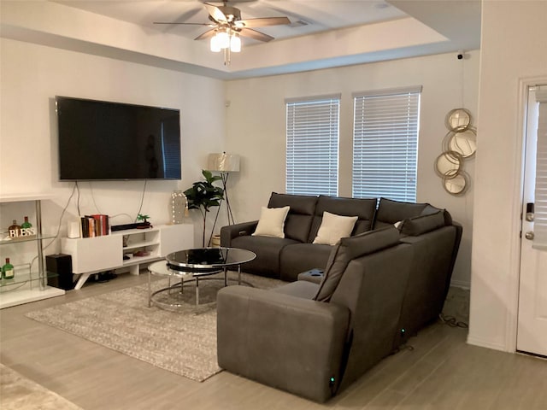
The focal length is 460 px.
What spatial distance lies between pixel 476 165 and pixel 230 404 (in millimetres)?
2508

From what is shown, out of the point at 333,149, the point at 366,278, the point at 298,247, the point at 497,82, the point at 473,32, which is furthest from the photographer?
the point at 333,149

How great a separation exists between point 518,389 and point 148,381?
2.35 meters

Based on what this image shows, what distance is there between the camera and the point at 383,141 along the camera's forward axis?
5.83 meters

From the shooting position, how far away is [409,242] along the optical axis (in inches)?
133

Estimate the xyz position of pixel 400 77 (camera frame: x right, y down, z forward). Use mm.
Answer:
(1539, -1549, 5633)

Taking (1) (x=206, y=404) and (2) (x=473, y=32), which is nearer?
(1) (x=206, y=404)

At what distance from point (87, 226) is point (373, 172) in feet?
11.5

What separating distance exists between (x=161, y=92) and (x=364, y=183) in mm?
2963

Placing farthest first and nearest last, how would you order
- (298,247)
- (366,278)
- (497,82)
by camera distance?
(298,247) → (497,82) → (366,278)

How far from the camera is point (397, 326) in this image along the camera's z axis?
11.0 feet

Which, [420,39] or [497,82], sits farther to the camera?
[420,39]

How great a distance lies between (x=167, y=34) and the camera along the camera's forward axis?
18.6 ft

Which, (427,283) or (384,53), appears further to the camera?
(384,53)

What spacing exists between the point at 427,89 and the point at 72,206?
4.35 m

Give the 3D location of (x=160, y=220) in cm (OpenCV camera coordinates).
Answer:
(-154, 22, 634)

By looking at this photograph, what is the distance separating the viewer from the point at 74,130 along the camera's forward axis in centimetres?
518

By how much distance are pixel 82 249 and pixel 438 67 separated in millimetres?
4492

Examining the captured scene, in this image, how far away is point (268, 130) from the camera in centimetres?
690

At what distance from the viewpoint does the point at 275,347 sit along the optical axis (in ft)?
9.32

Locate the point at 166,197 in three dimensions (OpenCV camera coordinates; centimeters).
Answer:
(-148, -10, 641)

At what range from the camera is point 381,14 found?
16.0 feet

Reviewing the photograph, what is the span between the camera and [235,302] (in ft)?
9.86
